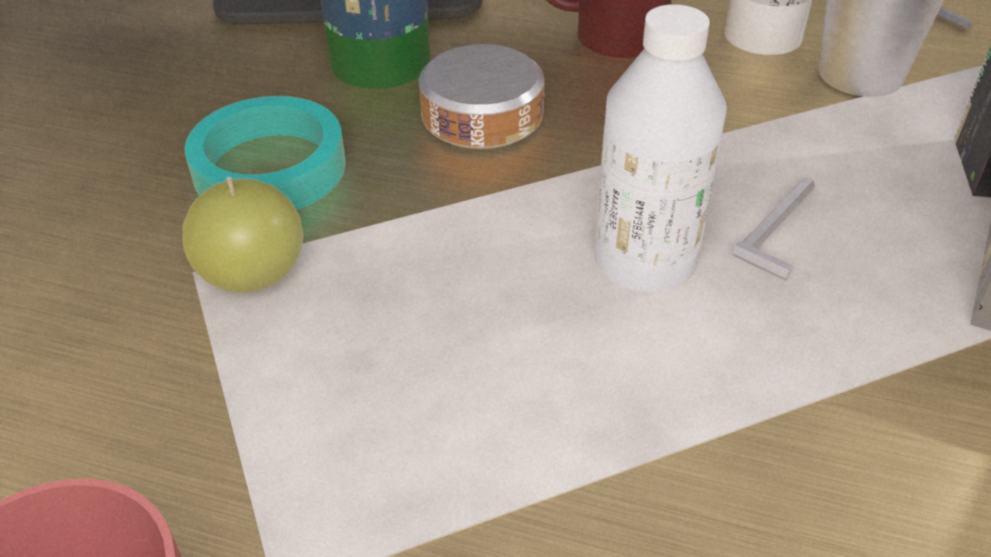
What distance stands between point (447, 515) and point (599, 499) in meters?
0.071

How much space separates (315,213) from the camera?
0.589 m

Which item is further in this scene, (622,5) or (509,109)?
(622,5)

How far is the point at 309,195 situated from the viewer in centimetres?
59.0

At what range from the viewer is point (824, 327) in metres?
0.512

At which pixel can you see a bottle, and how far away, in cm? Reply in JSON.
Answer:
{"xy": [660, 156], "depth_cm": 46.9}

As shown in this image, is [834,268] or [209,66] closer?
[834,268]

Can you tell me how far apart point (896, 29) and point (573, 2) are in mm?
235

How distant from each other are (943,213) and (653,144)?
23.0 centimetres

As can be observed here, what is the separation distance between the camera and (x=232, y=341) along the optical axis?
1.669ft

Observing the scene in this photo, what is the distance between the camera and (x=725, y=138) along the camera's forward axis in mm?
640

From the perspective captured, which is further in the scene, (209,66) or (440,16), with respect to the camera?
(440,16)

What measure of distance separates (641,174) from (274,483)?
235mm

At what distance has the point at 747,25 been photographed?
71.2cm

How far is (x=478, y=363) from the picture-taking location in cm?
49.6

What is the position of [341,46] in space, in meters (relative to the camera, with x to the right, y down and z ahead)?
(-0.110, -0.166, 0.675)

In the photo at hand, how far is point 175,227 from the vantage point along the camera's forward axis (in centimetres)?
58.0

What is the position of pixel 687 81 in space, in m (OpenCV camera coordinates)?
(0.093, -0.095, 0.455)
